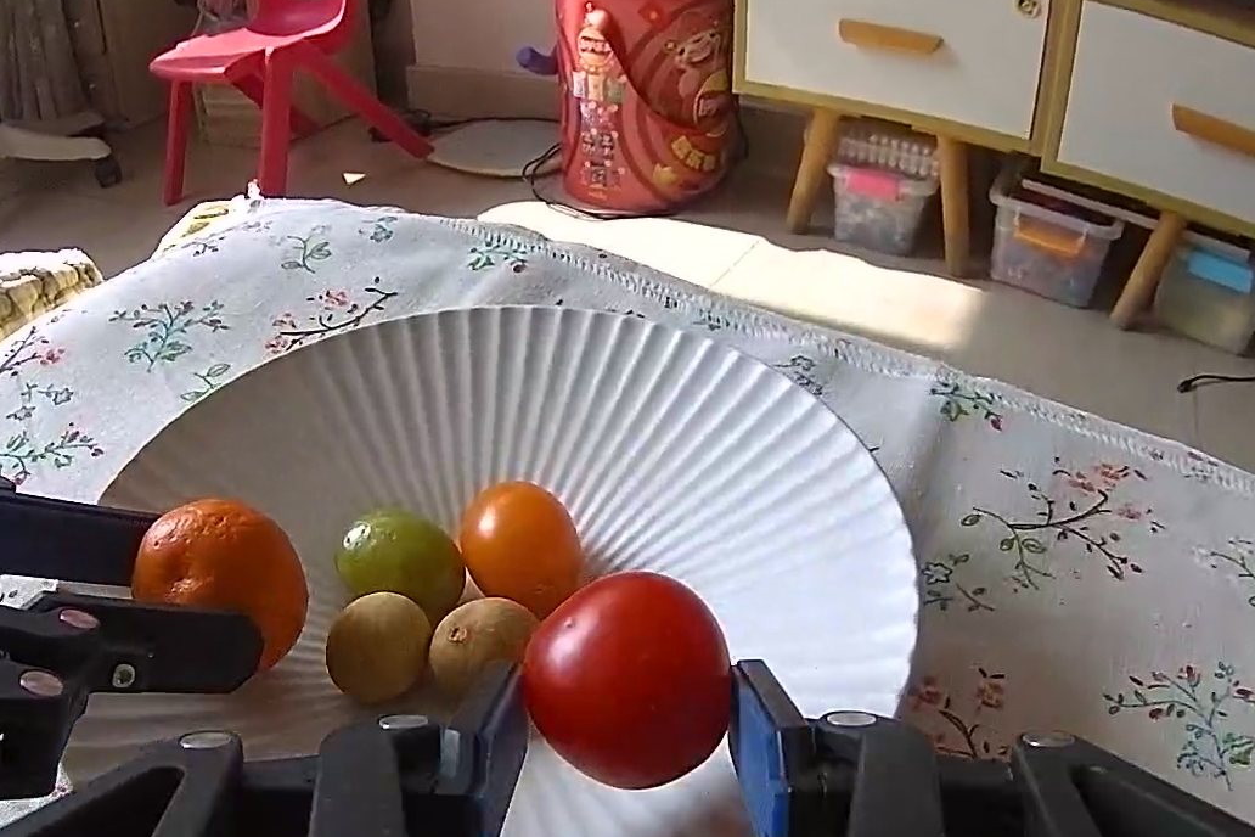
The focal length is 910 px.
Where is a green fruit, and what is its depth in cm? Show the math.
Pixel: (392, 552)
Endpoints: (341, 539), (463, 585)
Size in pixels = √((463 - 341)² + (585 - 539)²) = 130 px
True size ≈ 3.3 cm
Distance = focal length × true size / size in pixels = 910 × 3.3 / 130 = 23.1 cm
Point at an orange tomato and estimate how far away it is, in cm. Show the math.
Pixel: (513, 535)
Endpoints: (477, 584), (565, 511)
Size in pixels = √((565 - 477)² + (584 - 511)²) = 114 px
True size ≈ 2.8 cm
Distance = focal length × true size / size in pixels = 910 × 2.8 / 114 = 22.4 cm
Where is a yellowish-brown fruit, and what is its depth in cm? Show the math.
Pixel: (480, 634)
Endpoints: (432, 668), (529, 610)
Size in pixels = √((529 - 432)² + (668 - 610)²) = 113 px
True size ≈ 2.6 cm
Distance = focal length × true size / size in pixels = 910 × 2.6 / 113 = 20.9 cm
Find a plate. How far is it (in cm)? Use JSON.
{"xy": [696, 464], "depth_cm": 24.9}
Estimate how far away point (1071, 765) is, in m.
0.080
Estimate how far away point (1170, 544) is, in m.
0.263
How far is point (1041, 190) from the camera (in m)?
0.972
